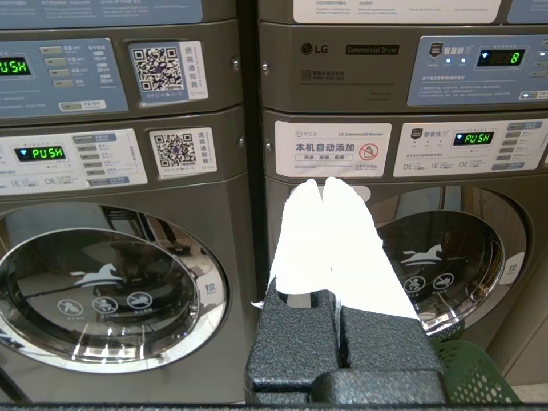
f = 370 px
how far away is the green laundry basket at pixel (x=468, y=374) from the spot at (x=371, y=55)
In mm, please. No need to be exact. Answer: approx 943 millimetres
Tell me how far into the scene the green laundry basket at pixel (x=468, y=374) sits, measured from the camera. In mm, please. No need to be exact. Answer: Looks like 1023 millimetres.
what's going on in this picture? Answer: a gripper with white-covered fingers is held in front of stacked grey commercial laundry machines with round glass doors and green displays.
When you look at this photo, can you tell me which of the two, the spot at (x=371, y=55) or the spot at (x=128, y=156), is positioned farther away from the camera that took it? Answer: The spot at (x=128, y=156), it's more distant.
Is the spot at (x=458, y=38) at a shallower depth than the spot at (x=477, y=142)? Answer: yes
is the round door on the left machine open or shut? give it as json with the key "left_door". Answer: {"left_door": "shut"}
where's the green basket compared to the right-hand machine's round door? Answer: below it, on the floor
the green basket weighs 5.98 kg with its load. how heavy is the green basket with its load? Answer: 5.98 kg
